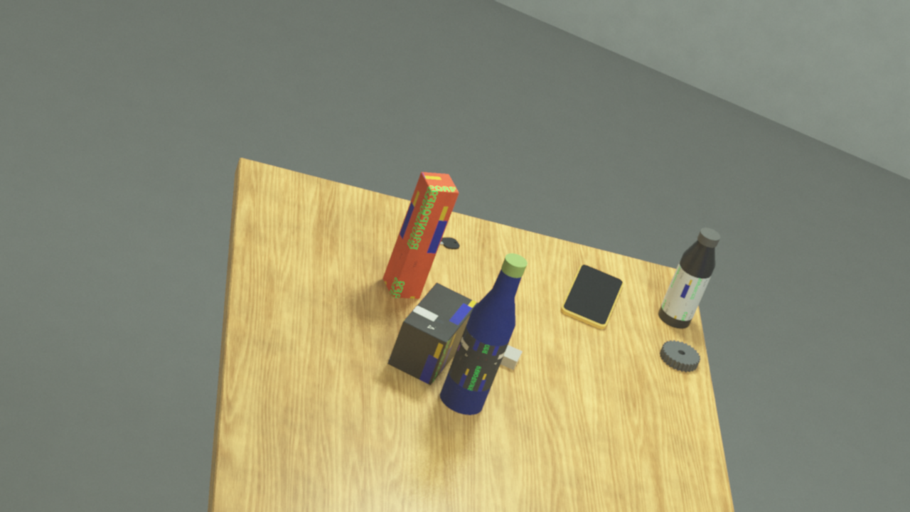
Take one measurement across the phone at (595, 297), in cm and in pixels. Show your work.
Actual size ~ 6.7 cm
Endpoints: (570, 287), (613, 305)
Apparent size = sqrt((613 - 570)**2 + (305 - 287)**2) = 47 px
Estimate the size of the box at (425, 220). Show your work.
Actual size ~ 18.8 cm
Endpoints: (398, 297), (442, 174)
Apparent size = sqrt((442 - 398)**2 + (297 - 174)**2) = 131 px
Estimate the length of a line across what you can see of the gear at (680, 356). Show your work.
Actual size ~ 5.7 cm
Endpoints: (661, 347), (698, 364)
Apparent size = sqrt((698 - 661)**2 + (364 - 347)**2) = 41 px
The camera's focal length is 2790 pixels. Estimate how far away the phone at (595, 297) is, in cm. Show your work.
Depth = focal length * actual size / apparent size = 2790 * 6.7 / 47 = 397.7 cm
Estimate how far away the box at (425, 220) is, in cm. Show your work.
Depth = focal length * actual size / apparent size = 2790 * 18.8 / 131 = 400.4 cm
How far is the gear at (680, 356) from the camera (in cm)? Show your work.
Depth = focal length * actual size / apparent size = 2790 * 5.7 / 41 = 387.9 cm
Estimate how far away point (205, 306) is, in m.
5.21
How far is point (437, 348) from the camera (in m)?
3.66
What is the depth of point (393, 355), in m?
3.69
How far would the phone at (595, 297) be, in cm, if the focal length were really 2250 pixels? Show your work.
Depth = focal length * actual size / apparent size = 2250 * 6.7 / 47 = 320.7 cm
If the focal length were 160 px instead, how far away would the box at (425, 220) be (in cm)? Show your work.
Depth = focal length * actual size / apparent size = 160 * 18.8 / 131 = 23.0 cm
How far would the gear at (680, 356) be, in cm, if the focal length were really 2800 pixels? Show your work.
Depth = focal length * actual size / apparent size = 2800 * 5.7 / 41 = 389.3 cm
